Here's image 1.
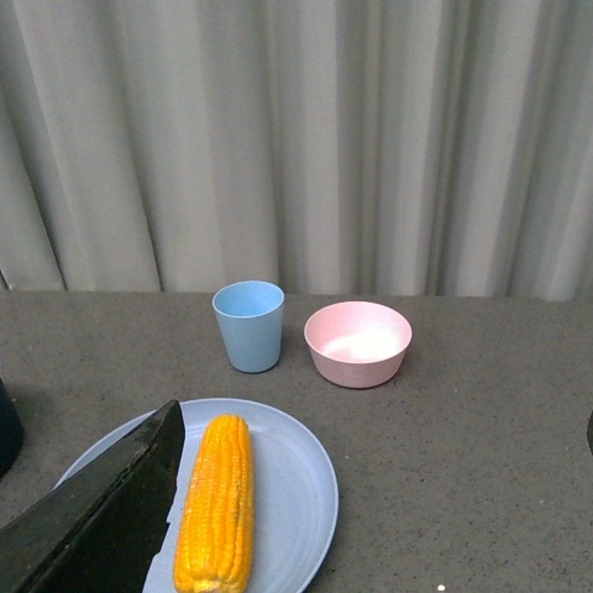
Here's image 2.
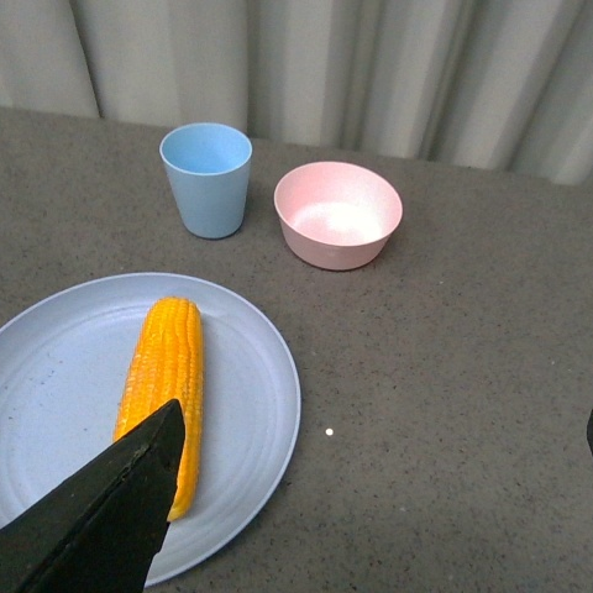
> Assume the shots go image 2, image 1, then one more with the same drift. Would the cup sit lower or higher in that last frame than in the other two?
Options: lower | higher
lower
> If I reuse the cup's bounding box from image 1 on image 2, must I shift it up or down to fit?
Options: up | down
up
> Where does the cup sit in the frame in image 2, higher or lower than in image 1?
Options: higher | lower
higher
